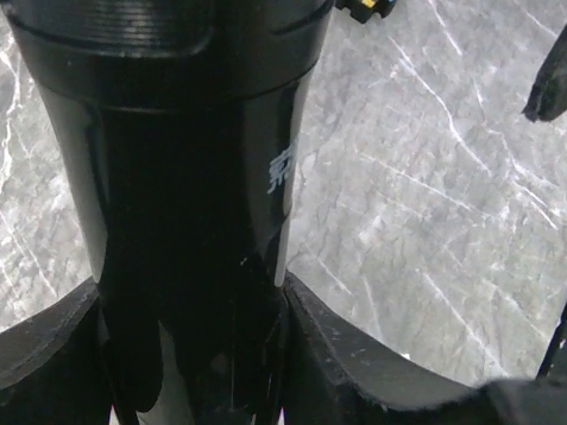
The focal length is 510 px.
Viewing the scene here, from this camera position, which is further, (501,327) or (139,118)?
(501,327)

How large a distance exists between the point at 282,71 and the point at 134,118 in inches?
0.80

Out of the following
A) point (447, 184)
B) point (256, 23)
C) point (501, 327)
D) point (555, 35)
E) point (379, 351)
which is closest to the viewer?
point (256, 23)

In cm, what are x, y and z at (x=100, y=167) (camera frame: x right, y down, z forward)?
(-2.7, -0.7, 7.2)

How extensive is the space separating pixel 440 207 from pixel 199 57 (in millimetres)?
324

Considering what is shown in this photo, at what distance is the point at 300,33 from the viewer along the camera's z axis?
0.220 ft

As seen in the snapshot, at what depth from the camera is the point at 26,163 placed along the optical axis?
327mm

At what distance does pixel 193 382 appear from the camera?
10.2 centimetres

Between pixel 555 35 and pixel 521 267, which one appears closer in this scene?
pixel 521 267

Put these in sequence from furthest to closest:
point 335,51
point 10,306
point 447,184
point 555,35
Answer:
point 555,35, point 335,51, point 447,184, point 10,306

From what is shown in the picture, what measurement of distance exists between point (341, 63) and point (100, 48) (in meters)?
0.358

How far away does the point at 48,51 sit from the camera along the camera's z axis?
0.202 ft

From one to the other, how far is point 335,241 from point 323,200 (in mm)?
30

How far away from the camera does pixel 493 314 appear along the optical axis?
340 mm

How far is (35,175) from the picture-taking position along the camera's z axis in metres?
0.325

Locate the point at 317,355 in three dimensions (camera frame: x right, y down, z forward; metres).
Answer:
(0.006, 0.024, 0.087)

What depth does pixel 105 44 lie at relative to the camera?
5.8 centimetres

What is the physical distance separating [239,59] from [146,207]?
1.05 inches

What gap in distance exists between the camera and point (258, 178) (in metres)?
0.079

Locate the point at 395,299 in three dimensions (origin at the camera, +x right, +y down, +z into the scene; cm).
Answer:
(6.9, 5.5, 33.2)

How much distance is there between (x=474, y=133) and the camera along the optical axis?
15.42 inches

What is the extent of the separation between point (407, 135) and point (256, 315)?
306 millimetres

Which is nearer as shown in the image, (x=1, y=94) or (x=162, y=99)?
(x=162, y=99)
